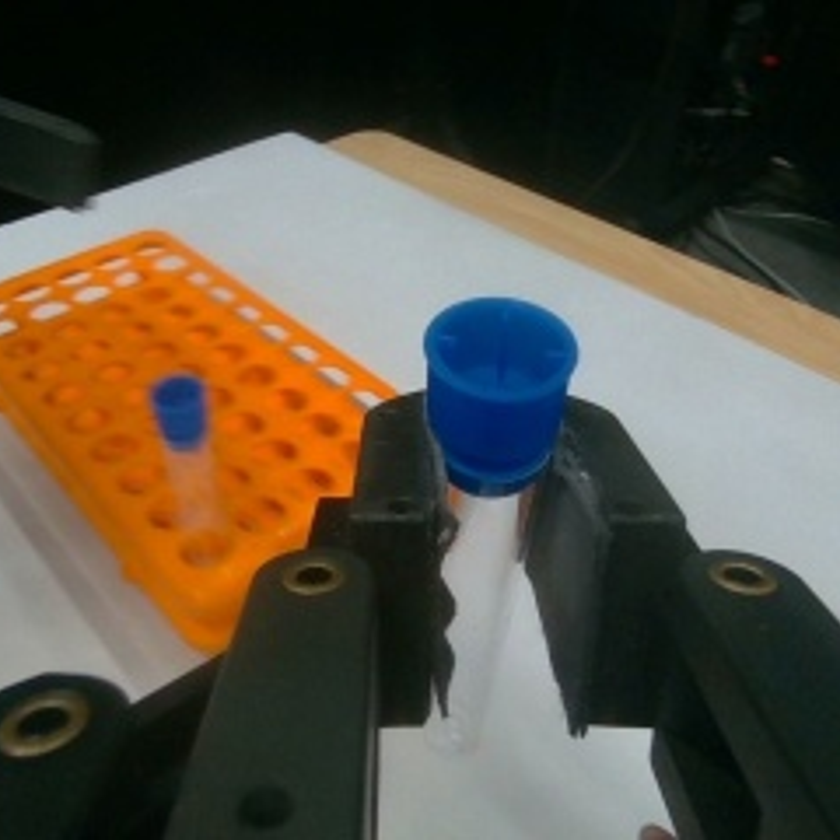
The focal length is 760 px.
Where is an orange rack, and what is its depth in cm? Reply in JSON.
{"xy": [134, 313], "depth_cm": 37.0}
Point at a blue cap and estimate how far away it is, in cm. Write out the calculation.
Location: (498, 341)
Edges: (500, 299), (500, 491)
Size in the image = 491 - 299 = 192 px
Actual size ~ 2.0 cm
Depth = focal length * actual size / size in the image = 760 * 2.0 / 192 = 7.9 cm
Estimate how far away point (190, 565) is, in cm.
25.6
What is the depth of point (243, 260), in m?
0.504
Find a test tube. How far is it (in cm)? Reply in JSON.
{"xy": [180, 393], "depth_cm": 21.7}
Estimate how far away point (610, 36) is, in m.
1.409
